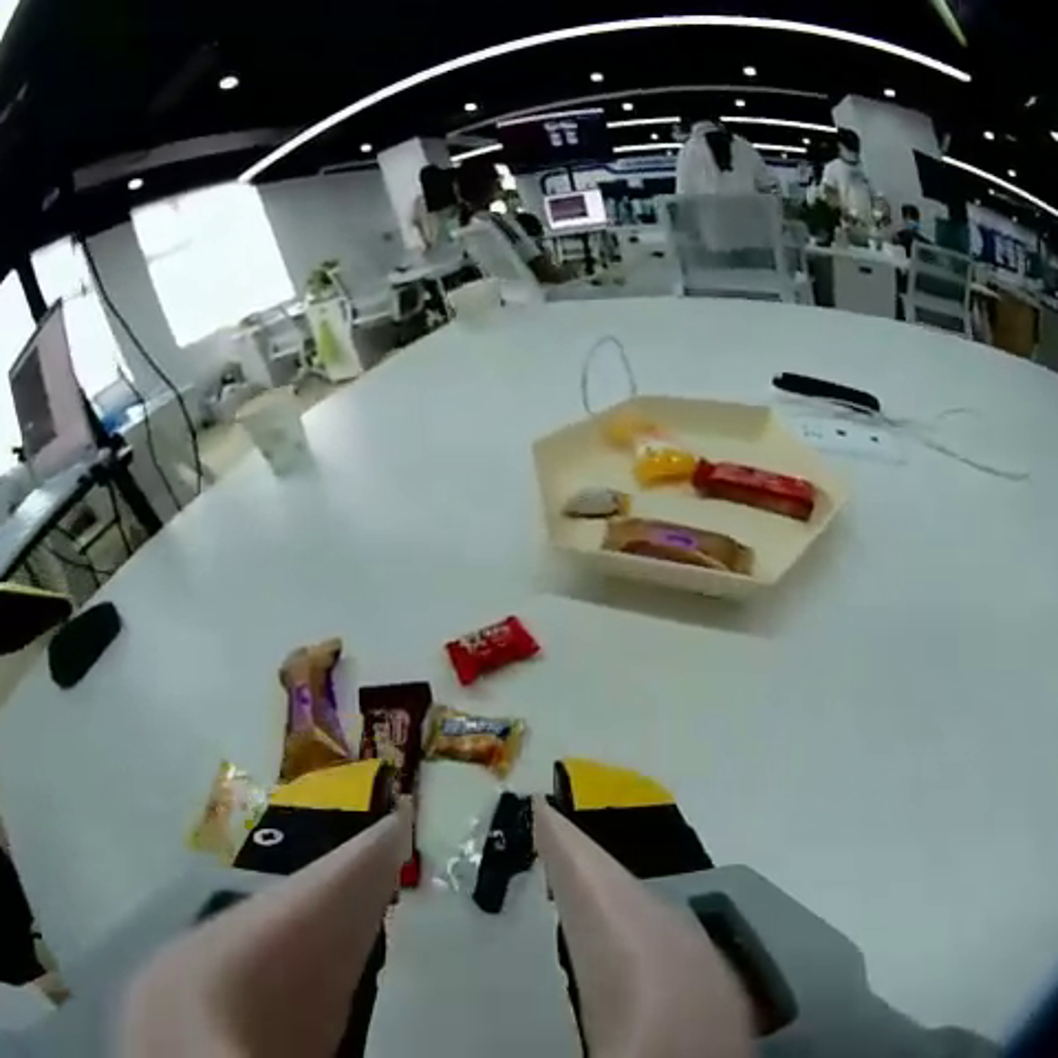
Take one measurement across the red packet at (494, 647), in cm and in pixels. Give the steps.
Physical size ≈ 4.0 cm
Endpoints: (452, 666), (527, 633)
Apparent size = sqrt((527 - 452)^2 + (666 - 633)^2) = 82 px
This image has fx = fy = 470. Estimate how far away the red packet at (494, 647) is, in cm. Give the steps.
Distance from the camera = focal length * physical size / apparent size = 470 * 4.0 / 82 = 22.9 cm
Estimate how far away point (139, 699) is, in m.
0.260
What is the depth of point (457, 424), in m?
0.471
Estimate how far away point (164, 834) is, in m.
0.174
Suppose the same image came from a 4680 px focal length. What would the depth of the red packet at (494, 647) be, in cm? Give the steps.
Distance from the camera = focal length * physical size / apparent size = 4680 * 4.0 / 82 = 228.3 cm
